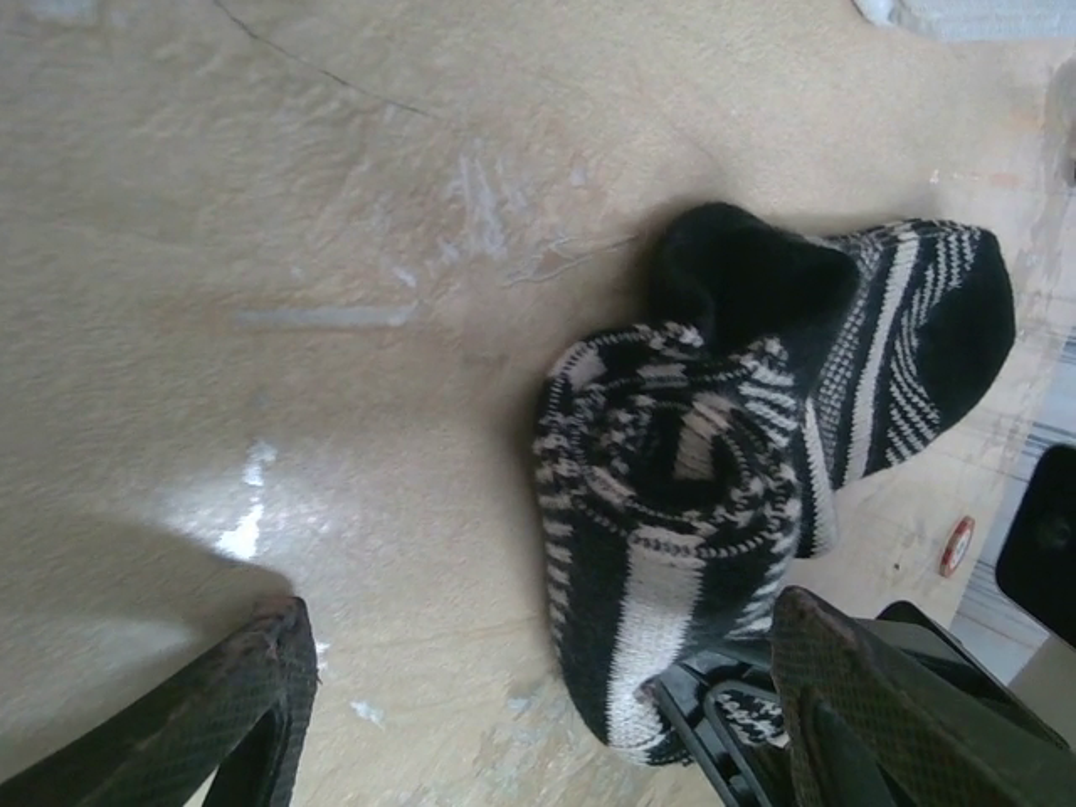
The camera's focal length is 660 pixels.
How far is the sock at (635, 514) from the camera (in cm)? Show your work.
True size ≈ 4.2 cm
Edge pixels: (538, 495), (796, 547)
Size in the image = √((796 - 538)² + (547 - 495)²) = 263 px
Depth = focal length × true size / size in the image = 660 × 4.2 / 263 = 10.5 cm
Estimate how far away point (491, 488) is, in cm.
11.6
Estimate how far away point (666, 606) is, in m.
0.107
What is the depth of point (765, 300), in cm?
11.5
